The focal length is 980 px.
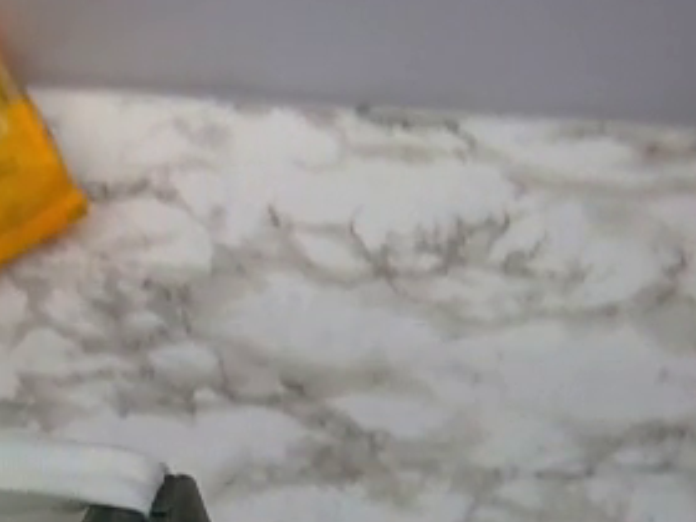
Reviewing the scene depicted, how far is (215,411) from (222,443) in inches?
0.82

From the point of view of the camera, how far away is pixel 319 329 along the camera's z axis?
0.593 meters

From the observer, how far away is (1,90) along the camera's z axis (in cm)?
60.0

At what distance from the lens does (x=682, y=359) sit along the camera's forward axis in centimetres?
58.4

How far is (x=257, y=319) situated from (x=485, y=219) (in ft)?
0.508

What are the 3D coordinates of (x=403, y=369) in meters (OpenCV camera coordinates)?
(0.032, 0.064, 0.580)

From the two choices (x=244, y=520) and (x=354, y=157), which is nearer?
(x=244, y=520)

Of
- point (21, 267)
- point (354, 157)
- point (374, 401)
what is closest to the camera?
point (374, 401)

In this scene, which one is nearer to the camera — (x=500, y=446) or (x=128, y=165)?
(x=500, y=446)

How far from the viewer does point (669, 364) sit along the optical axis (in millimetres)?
583

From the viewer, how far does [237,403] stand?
0.568 meters

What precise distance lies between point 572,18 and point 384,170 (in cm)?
14.0

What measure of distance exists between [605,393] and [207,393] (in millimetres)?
227

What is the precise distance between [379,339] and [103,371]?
0.549 feet

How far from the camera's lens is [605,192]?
0.639m

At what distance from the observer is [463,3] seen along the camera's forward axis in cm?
59.5

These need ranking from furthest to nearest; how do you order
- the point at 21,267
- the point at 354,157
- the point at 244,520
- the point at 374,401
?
1. the point at 354,157
2. the point at 21,267
3. the point at 374,401
4. the point at 244,520

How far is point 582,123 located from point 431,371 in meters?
0.200

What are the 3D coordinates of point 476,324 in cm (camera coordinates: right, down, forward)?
(7.4, 3.8, 59.5)

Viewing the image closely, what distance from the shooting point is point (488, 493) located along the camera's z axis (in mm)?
544

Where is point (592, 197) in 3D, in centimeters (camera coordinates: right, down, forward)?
(14.8, -3.7, 63.8)

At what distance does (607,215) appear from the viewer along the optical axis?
0.631 meters
